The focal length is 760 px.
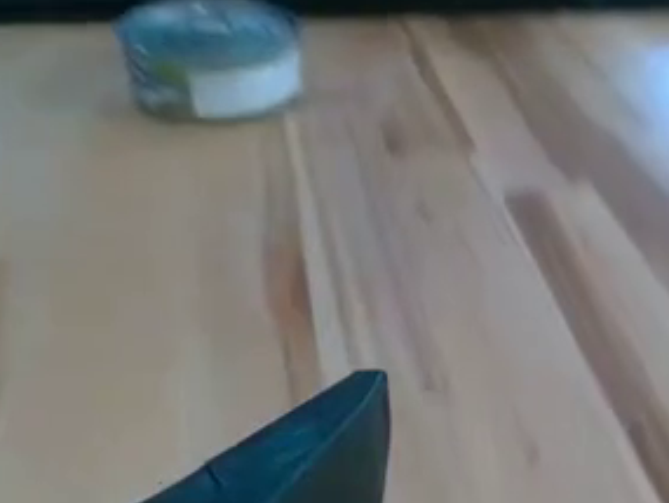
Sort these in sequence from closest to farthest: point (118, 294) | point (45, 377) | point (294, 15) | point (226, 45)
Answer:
point (45, 377)
point (118, 294)
point (226, 45)
point (294, 15)

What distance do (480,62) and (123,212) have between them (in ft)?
0.760

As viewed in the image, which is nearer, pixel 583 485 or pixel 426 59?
pixel 583 485

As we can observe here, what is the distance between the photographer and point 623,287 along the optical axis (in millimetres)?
278

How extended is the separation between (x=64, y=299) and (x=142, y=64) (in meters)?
0.142

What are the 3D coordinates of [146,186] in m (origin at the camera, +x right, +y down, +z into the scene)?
(-0.076, -0.027, 0.350)

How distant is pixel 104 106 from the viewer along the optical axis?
1.361 ft

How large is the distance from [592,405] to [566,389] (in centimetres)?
1.0

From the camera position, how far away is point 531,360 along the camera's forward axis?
0.819 ft

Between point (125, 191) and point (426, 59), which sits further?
point (426, 59)

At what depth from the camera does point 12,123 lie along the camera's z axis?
0.402 metres

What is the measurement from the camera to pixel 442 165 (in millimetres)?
358

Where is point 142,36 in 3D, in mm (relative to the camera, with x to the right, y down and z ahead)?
(-87, -102, 396)

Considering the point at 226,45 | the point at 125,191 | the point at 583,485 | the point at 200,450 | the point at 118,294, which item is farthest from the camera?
the point at 226,45

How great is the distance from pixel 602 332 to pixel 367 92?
215 mm

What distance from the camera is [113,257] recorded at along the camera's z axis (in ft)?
1.016

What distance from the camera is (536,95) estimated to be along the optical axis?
16.51 inches

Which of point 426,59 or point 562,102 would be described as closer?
point 562,102

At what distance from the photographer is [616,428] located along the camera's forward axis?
0.223 m

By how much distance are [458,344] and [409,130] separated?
0.521 ft

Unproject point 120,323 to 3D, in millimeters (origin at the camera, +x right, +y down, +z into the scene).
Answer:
(-69, 24, 279)

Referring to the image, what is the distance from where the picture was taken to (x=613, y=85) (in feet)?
1.401

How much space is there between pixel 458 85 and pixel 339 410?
36.3 cm
